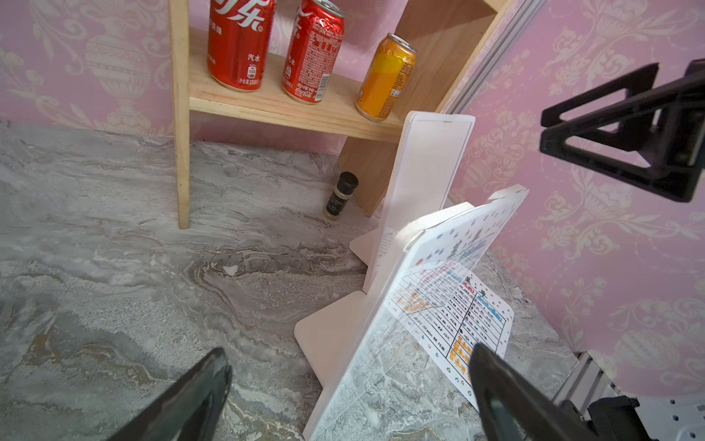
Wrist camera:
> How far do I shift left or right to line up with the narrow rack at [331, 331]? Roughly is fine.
Something like 0.03 metres to the left.
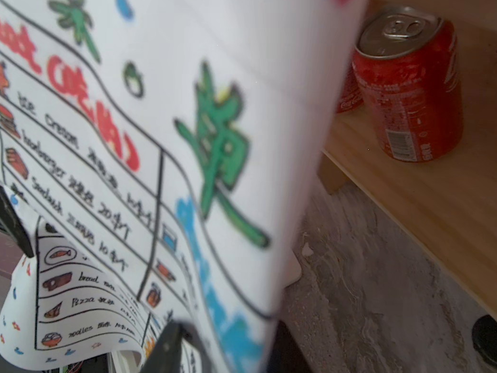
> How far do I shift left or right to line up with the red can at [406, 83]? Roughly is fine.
Something like 0.12 metres to the right.
